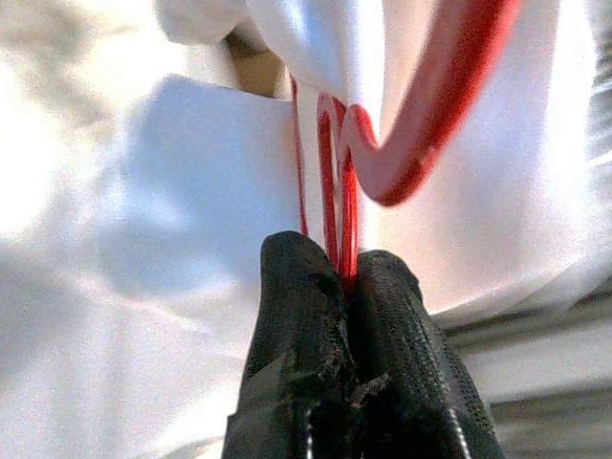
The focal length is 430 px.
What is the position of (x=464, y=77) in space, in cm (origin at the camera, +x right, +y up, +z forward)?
(2.7, 2.6, 7.1)

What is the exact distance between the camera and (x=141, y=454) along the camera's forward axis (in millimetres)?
263

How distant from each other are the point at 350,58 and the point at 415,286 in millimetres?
48

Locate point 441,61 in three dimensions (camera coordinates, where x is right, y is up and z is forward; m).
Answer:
(0.024, 0.029, 0.073)

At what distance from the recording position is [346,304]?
76 mm

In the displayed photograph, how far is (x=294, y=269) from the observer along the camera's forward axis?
7.6 centimetres

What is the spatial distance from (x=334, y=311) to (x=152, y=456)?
0.857 feet

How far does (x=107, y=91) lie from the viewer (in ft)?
0.960

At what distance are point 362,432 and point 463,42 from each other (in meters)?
0.063

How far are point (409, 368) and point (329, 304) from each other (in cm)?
1.6

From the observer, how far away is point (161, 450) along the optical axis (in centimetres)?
27.7

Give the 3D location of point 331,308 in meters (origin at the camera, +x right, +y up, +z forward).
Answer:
(0.004, -0.013, 0.068)

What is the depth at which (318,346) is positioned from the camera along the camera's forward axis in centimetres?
6.0

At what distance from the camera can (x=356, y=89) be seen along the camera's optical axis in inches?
3.39

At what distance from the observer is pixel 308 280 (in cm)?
7.3

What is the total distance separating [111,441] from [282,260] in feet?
0.763

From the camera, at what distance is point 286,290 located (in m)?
0.071
